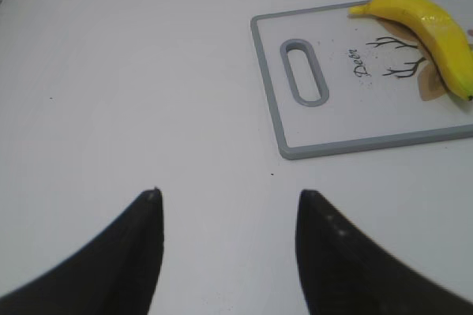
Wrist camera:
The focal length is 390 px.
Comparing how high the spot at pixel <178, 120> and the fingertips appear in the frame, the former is higher.
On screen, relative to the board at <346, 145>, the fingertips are lower.
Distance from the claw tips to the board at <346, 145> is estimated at 0.29 meters.
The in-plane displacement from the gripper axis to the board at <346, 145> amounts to 0.12 meters to the right and 0.09 meters down.
